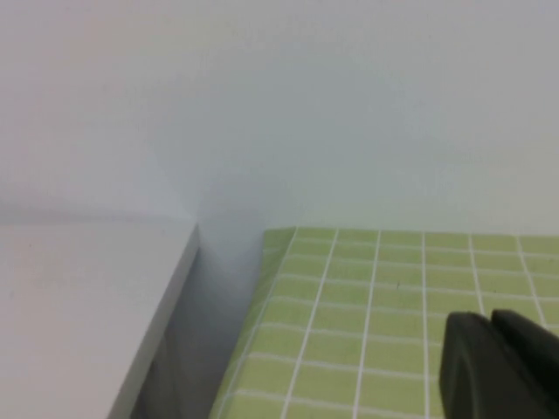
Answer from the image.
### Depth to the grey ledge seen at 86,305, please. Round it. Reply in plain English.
50 cm, roughly.

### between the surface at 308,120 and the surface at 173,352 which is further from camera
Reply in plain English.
The surface at 173,352 is farther.

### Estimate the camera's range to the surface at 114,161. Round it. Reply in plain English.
60 cm or so.

